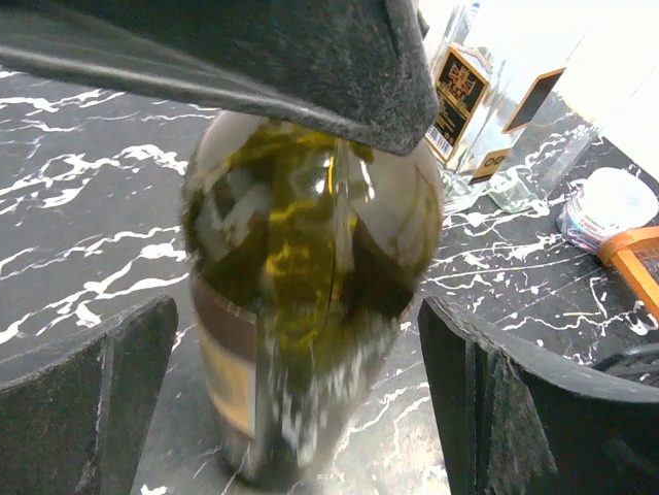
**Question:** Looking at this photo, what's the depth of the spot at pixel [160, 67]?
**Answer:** approximately 3 in

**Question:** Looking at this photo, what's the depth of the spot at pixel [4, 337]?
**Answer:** approximately 10 in

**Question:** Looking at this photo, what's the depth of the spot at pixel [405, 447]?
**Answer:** approximately 11 in

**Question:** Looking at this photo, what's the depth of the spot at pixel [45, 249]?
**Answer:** approximately 12 in

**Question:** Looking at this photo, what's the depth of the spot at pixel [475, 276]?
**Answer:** approximately 14 in

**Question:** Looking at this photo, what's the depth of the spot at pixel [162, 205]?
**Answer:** approximately 14 in

